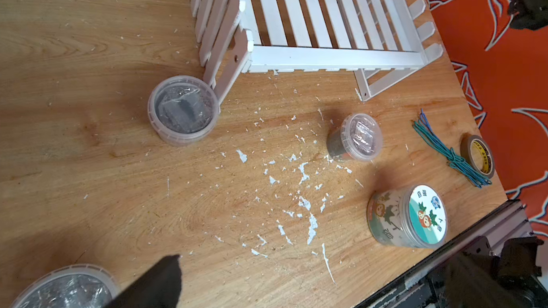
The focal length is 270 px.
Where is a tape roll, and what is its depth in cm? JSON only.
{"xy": [474, 149], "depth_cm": 64.7}
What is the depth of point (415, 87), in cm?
61.7
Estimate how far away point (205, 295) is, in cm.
29.5
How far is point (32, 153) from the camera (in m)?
0.263
